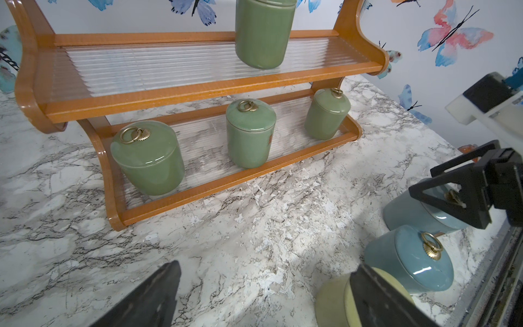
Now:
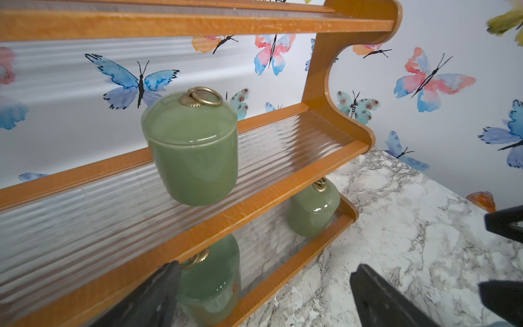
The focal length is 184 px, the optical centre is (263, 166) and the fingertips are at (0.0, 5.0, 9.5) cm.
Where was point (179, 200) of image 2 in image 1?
[241, 56]
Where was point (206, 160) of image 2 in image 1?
[270, 22]
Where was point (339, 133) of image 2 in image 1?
[360, 57]
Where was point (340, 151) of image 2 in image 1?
[358, 64]
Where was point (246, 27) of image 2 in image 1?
out of view
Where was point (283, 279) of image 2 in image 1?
[298, 157]
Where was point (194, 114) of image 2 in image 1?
out of view
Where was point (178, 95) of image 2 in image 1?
out of view
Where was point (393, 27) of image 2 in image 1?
out of view
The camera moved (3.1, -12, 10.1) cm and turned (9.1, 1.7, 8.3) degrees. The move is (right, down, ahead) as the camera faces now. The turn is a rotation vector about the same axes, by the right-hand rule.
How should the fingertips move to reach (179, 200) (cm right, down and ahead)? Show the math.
In image 1: (241, 56)
Lens distortion: small, but non-square pixels can throw off triangulation
Estimated depth: about 17.0 cm
Right of the camera: about -7.8 cm
Down from the camera: about 2.9 cm
From the fingertips = (right, down, depth) - fingertips = (-7.8, 2.9, 17.0) - (0.0, 5.0, 9.5) = (-7.8, -2.1, 7.5) cm
Between the fingers? no
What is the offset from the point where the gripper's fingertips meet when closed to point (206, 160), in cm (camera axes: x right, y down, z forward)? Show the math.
In image 1: (270, 22)
Lens distortion: small, but non-square pixels can throw off triangulation
Estimated depth: about 14.3 cm
Right of the camera = (x - centre x) * depth / focal length = (206 - 263) * 14.3 / 184 = -4.4 cm
Down from the camera = (y - centre y) * depth / focal length = (160 - 166) * 14.3 / 184 = -0.5 cm
From the fingertips = (right, down, depth) - fingertips = (-4.4, -0.5, 14.3) - (0.0, 5.0, 9.5) = (-4.4, -5.5, 4.8) cm
Between the fingers? no
